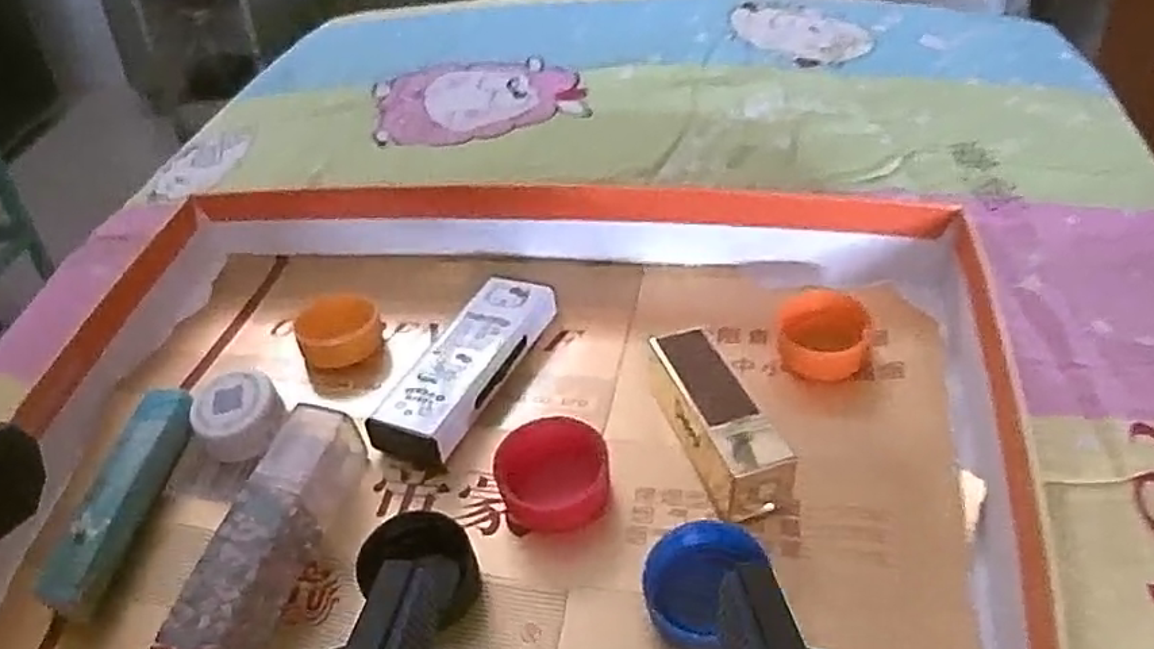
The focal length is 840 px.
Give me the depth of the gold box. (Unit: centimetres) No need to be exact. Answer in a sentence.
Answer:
The camera depth at the gold box is 20 centimeters.
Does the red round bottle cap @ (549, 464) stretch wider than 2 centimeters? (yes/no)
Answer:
Yes.
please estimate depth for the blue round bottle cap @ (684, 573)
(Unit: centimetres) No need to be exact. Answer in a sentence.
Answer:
The blue round bottle cap @ (684, 573) appears at a camera distance of 19 centimeters.
